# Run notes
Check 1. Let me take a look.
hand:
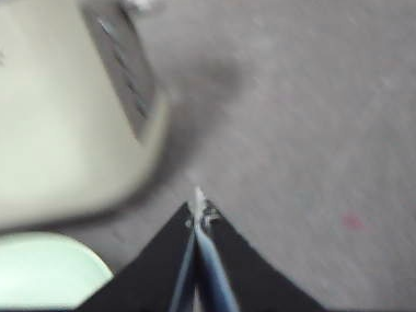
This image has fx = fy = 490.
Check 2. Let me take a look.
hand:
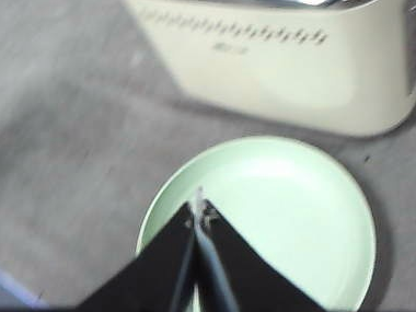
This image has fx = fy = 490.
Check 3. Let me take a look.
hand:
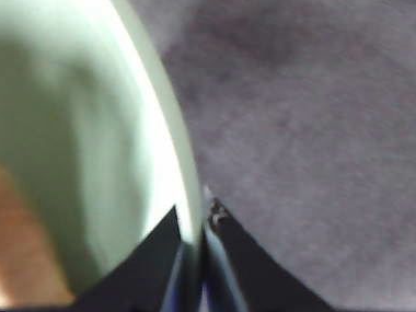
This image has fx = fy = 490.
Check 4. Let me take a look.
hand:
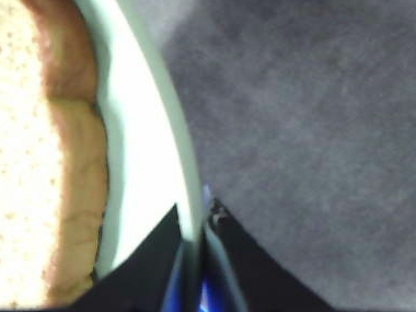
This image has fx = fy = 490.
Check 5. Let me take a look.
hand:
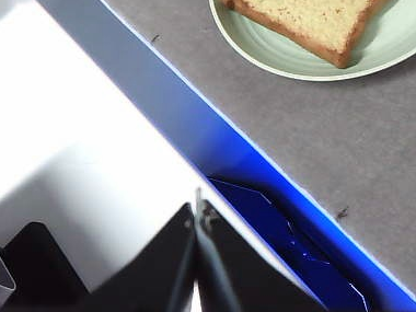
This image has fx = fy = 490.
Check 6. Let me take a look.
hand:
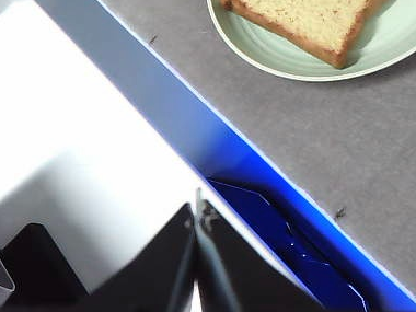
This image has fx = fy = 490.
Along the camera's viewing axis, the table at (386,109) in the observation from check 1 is 38.0 cm out.
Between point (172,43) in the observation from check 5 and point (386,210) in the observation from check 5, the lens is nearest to point (386,210) in the observation from check 5.
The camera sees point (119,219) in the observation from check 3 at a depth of 16.1 cm.
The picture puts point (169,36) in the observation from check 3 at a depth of 33.3 cm.
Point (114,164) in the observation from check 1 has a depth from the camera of 34.2 cm.
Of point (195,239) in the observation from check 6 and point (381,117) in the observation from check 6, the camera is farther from point (381,117) in the observation from check 6.
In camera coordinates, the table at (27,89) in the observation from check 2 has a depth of 65.7 cm.
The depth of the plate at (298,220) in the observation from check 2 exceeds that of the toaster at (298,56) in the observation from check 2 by 6.5 cm.
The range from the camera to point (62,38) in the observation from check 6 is 46.4 cm.
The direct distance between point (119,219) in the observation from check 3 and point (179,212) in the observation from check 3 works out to 5.3 cm.
